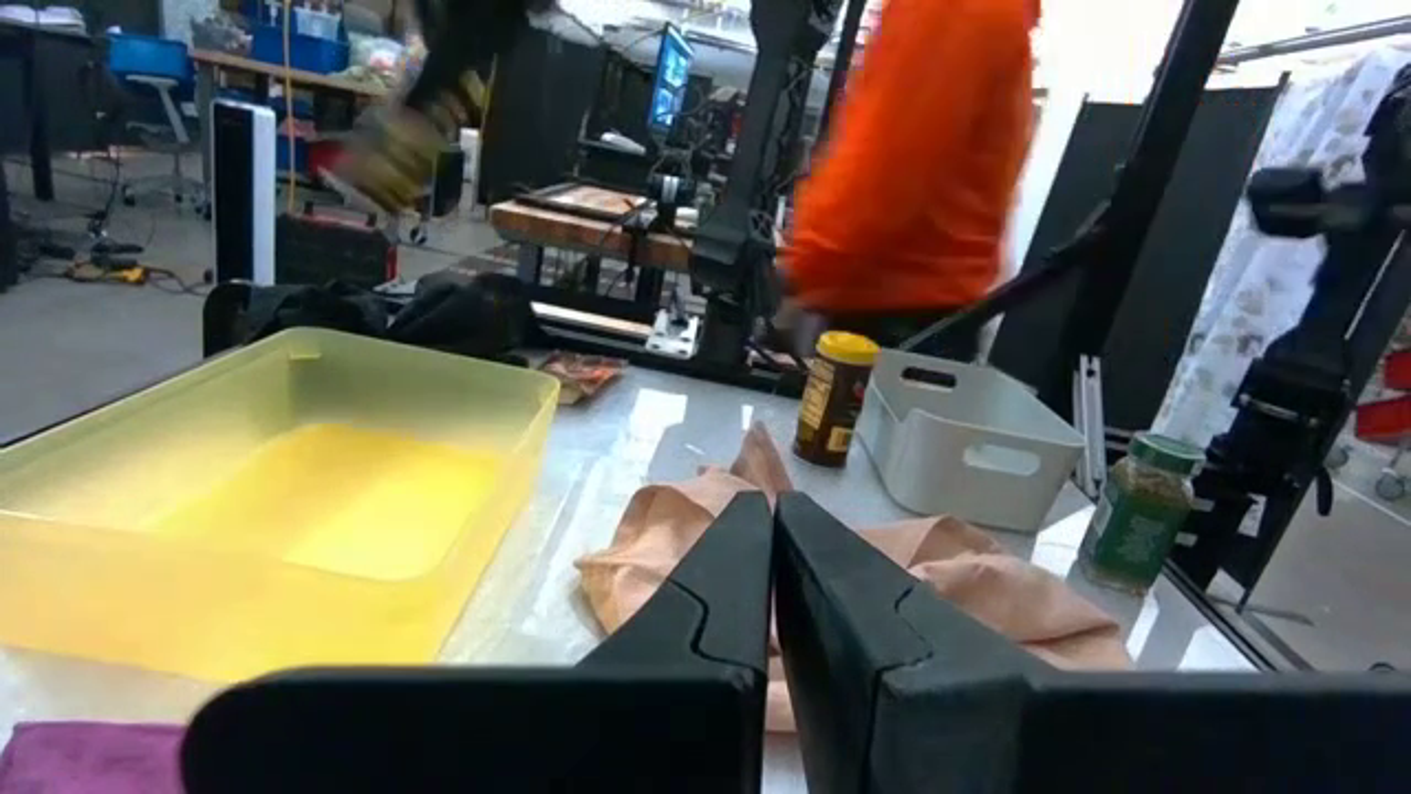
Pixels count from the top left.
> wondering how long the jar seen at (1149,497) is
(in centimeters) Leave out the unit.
11.0
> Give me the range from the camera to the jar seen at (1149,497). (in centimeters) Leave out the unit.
48.7
